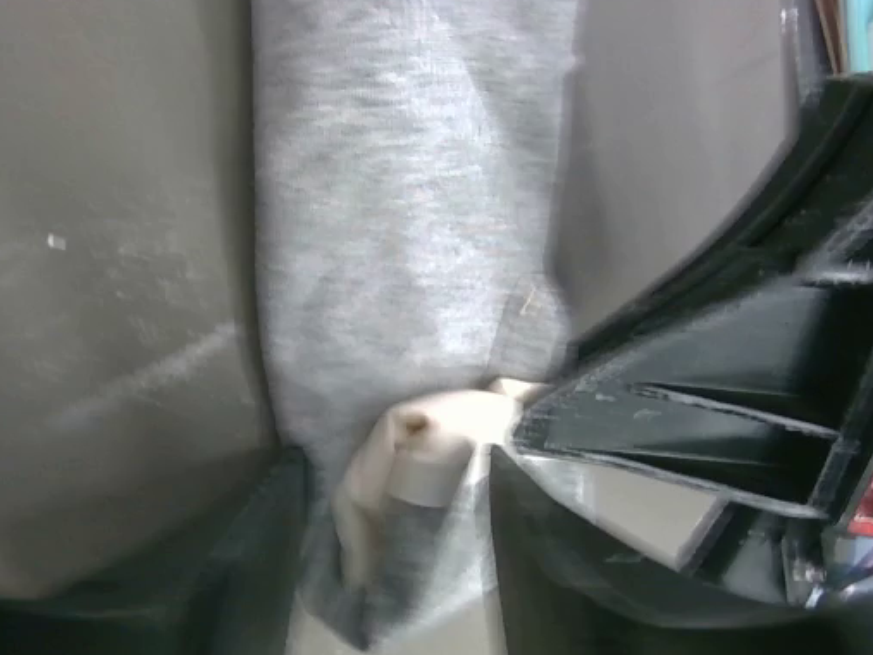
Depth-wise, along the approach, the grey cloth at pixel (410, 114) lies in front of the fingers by six centimetres.
